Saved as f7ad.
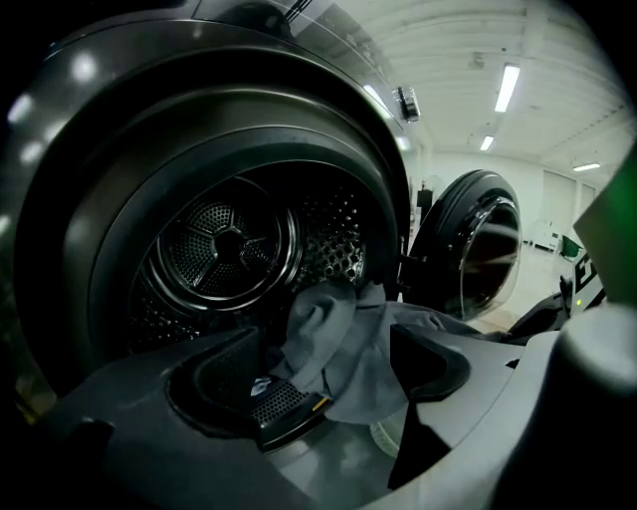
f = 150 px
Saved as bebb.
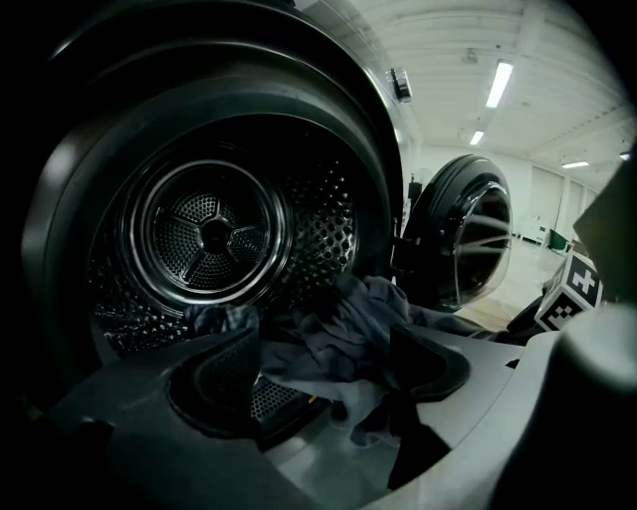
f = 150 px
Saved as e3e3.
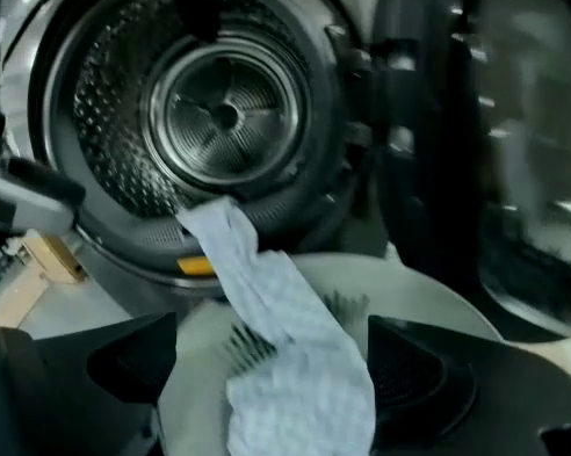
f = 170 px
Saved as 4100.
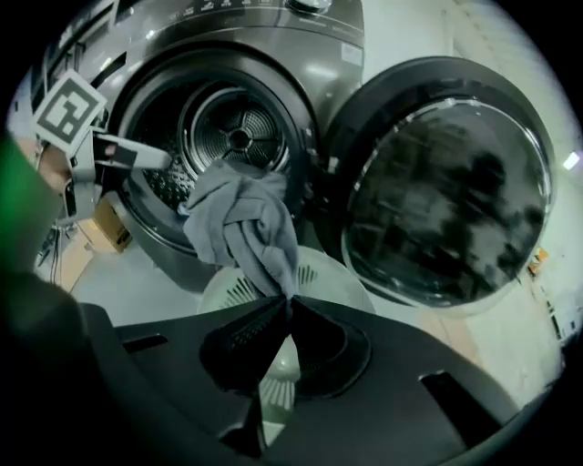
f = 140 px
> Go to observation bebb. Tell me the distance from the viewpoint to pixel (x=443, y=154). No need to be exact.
142 inches
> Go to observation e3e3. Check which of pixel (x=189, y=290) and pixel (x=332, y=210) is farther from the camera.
pixel (x=189, y=290)
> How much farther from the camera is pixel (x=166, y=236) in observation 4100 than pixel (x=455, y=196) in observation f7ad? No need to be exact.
3 inches
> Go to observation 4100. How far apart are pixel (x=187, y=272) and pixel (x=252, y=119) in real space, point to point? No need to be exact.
26 inches
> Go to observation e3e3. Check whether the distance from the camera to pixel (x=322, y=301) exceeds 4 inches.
yes
